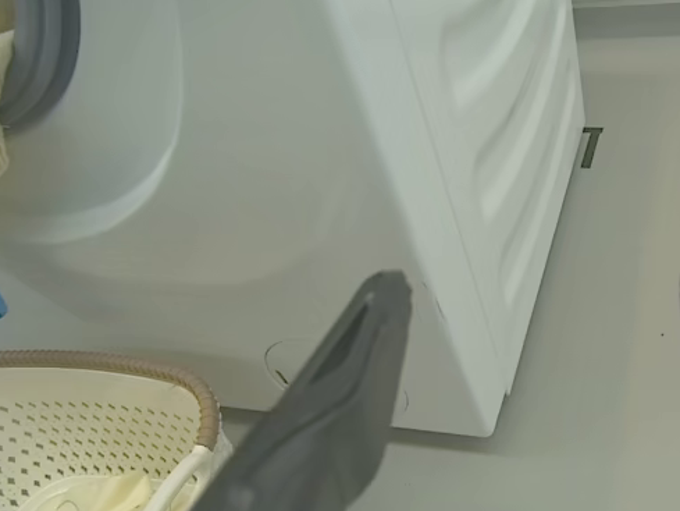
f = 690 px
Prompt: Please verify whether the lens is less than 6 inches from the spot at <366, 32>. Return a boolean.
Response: false

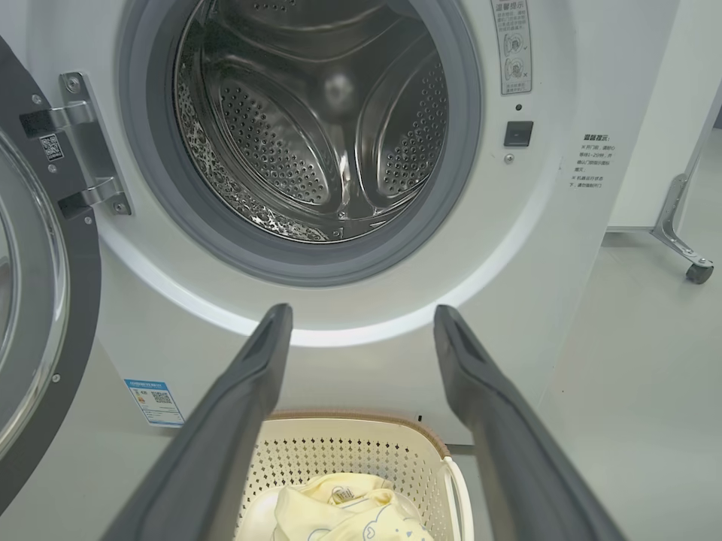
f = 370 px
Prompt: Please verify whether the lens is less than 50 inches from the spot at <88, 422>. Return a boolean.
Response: true

